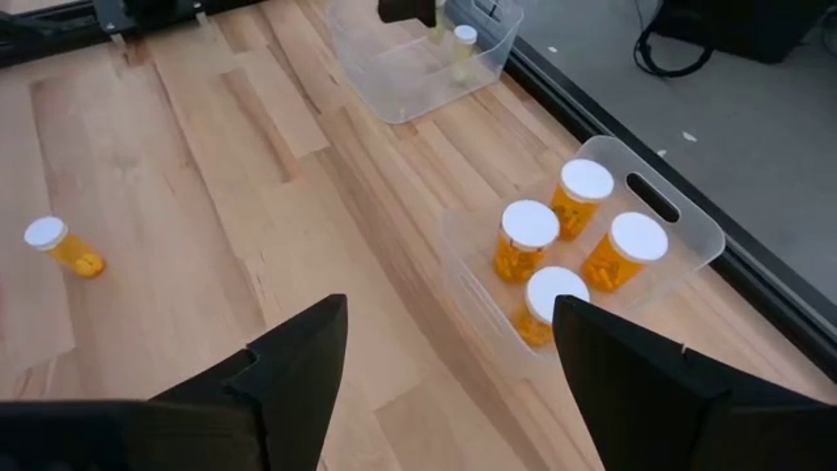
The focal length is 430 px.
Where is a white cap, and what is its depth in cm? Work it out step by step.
Position in the image: (553, 281)
Edge pixels: (527, 307), (579, 276)
Size in the image = sqrt((579 - 527)**2 + (307 - 276)**2) = 61 px
True size ~ 4.6 cm
Distance = focal length * true size / size in the image = 430 * 4.6 / 61 = 32.4 cm
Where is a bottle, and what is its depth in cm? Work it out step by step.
Position in the image: (47, 236)
Edge pixels: (57, 261), (74, 234)
Size in the image = sqrt((74 - 57)**2 + (261 - 234)**2) = 32 px
True size ~ 2.6 cm
Distance = focal length * true size / size in the image = 430 * 2.6 / 32 = 34.9 cm
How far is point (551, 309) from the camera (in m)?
0.30
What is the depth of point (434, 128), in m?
0.49
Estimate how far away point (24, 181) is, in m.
0.43
